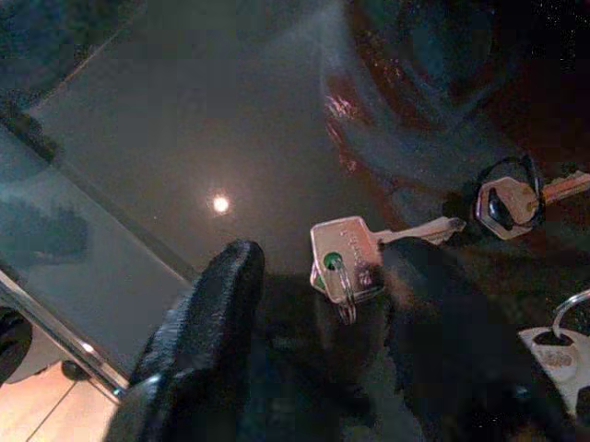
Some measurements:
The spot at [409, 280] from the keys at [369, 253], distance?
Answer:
2.7 centimeters
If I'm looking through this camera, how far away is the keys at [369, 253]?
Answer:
11.0 centimeters
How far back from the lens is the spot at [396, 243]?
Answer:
10.3 centimeters
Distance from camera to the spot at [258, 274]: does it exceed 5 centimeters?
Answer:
yes
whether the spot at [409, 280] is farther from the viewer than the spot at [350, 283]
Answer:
no
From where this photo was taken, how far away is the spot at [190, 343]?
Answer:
6.5 centimeters
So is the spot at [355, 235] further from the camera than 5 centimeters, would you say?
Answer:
yes
